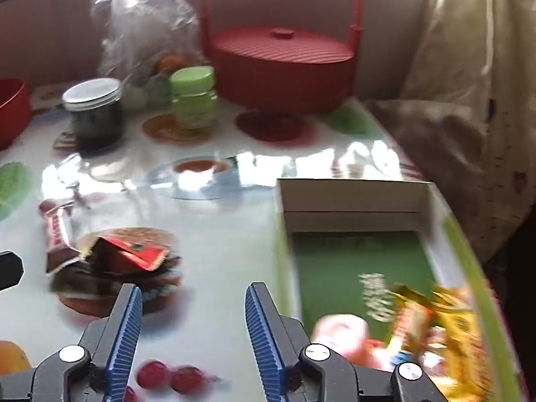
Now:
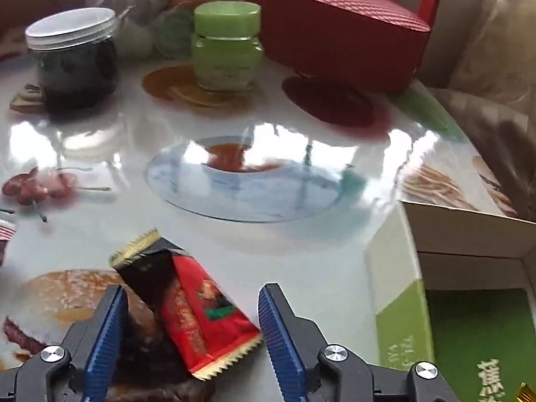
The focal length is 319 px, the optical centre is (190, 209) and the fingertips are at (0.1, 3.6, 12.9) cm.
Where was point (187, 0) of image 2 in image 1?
[167, 67]
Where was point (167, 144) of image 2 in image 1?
[162, 168]
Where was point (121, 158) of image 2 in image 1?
[131, 180]
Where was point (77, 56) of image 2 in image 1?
[98, 112]
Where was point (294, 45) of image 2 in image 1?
[242, 90]
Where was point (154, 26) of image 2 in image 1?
[147, 87]
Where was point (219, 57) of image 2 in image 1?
[189, 107]
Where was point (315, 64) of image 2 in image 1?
[259, 101]
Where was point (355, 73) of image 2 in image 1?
[290, 103]
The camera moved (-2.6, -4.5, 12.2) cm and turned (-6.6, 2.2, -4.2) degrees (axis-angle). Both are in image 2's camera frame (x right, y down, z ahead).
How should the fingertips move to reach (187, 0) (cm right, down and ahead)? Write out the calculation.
In image 1: (167, 67)
Lens distortion: too large to triangulate
Depth by eye ≈ 25.1 cm
Right of the camera ≈ -0.3 cm
Down from the camera ≈ -19.4 cm
Offset = (right, down, depth) - fingertips = (-0.3, -19.4, 25.1) - (0.1, 3.6, 12.9) = (-0.4, -23.0, 12.2) cm
If I closed now, would that point be between the fingertips? no
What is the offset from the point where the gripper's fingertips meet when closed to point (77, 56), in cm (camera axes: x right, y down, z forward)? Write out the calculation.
In image 1: (98, 112)
Lens distortion: too large to triangulate
Depth by eye ≈ 20.0 cm
Right of the camera ≈ -8.1 cm
Down from the camera ≈ -11.0 cm
Offset = (right, down, depth) - fingertips = (-8.1, -11.0, 20.0) - (0.1, 3.6, 12.9) = (-8.2, -14.6, 7.1) cm
If I closed now, would that point be between the fingertips? no
